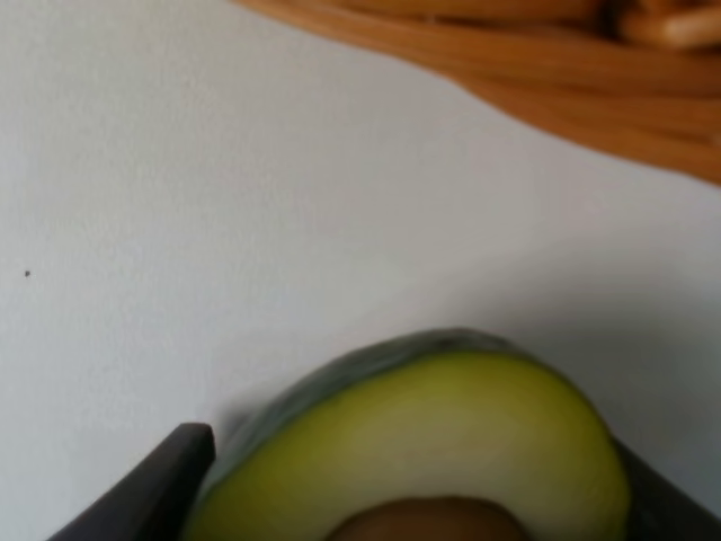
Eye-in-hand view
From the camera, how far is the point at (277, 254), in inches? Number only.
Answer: 4.8
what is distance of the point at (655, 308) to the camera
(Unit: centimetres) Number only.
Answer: 12.7
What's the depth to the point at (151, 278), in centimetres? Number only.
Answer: 12.3
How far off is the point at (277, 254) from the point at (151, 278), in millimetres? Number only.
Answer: 23
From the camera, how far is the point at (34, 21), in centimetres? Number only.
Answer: 11.4
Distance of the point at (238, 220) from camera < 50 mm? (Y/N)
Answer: N.
